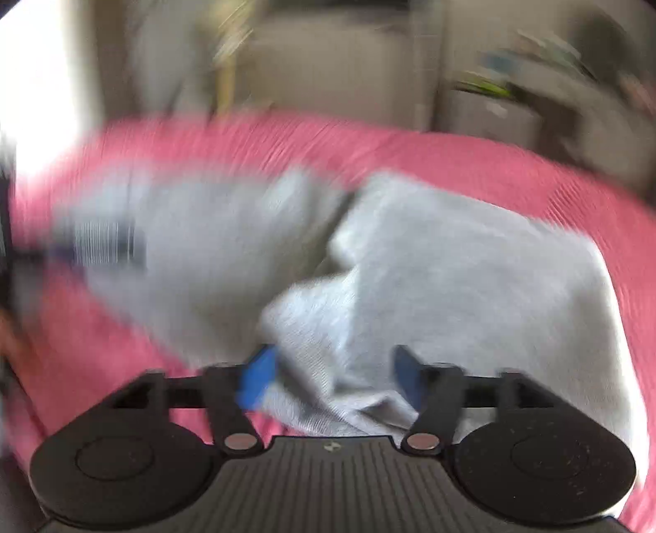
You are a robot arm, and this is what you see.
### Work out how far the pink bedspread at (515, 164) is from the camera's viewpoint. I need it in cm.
about 47.2 centimeters

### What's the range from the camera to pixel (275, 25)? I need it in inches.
about 60.8 inches

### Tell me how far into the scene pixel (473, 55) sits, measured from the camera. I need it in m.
about 1.288 meters

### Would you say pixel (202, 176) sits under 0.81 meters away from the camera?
yep

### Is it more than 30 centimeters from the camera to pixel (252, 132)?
yep

